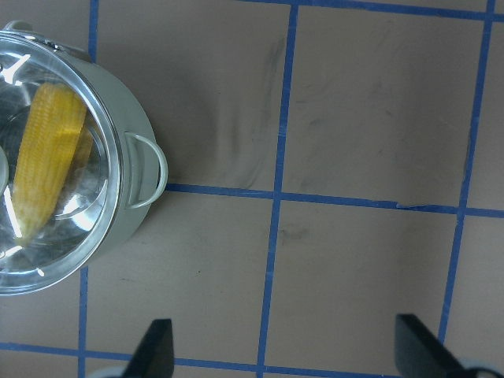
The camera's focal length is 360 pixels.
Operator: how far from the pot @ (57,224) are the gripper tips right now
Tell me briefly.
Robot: Around 332 mm to the pot.
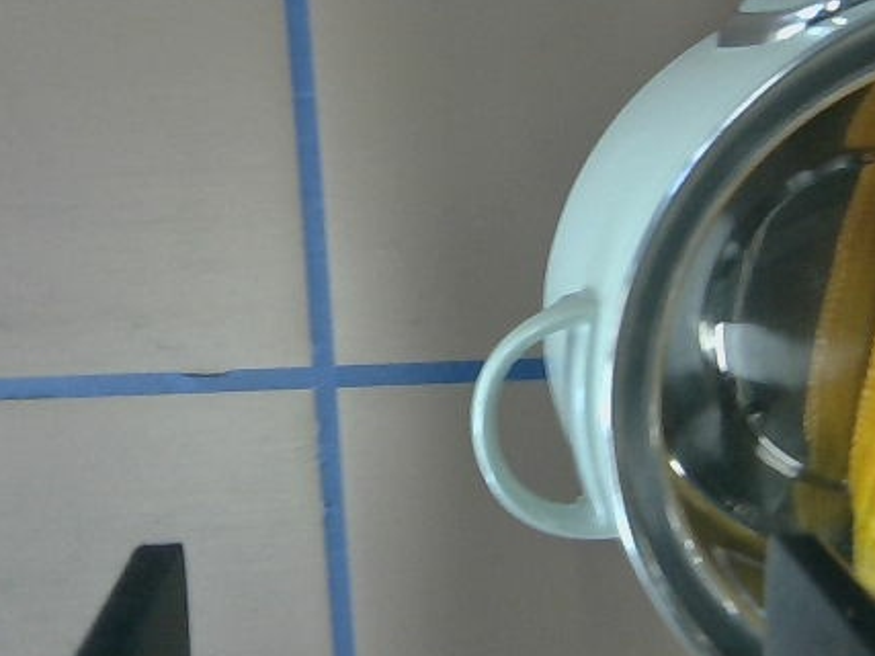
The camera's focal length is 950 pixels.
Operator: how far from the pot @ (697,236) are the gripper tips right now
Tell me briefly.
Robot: Around 144 mm to the pot.
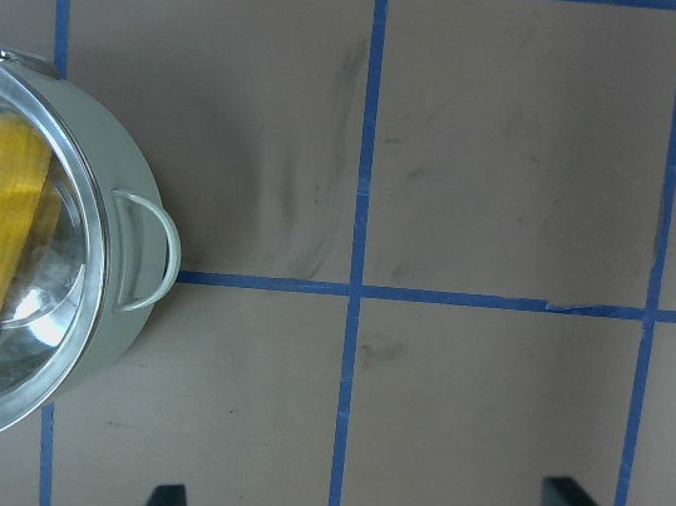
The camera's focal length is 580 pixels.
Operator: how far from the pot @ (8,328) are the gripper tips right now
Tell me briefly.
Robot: Around 329 mm to the pot.
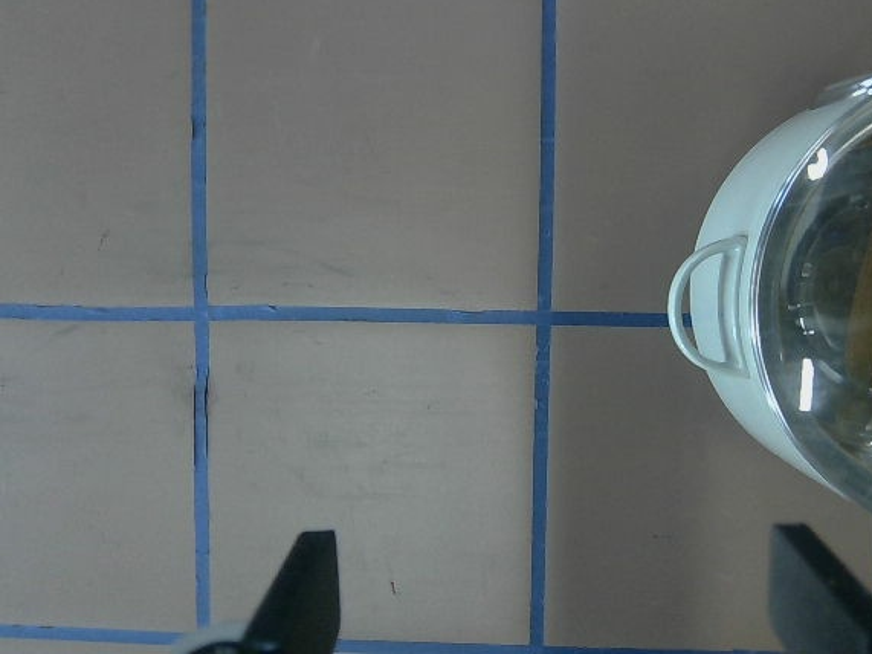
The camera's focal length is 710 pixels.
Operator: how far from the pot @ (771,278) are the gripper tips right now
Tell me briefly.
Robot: Around 241 mm to the pot.
